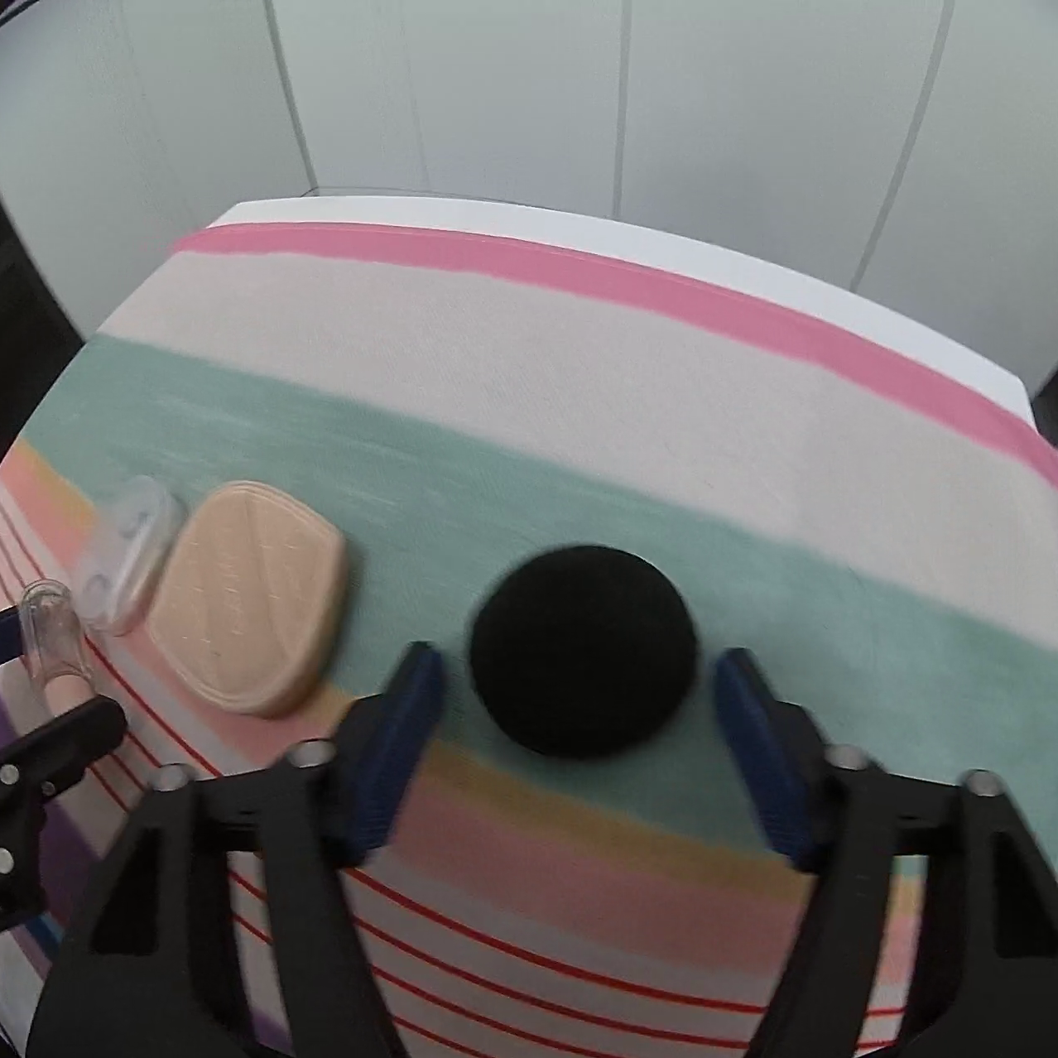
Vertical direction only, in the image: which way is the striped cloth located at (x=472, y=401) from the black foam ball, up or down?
up

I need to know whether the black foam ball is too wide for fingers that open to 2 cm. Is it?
yes

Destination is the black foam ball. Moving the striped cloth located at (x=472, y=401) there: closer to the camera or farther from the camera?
closer

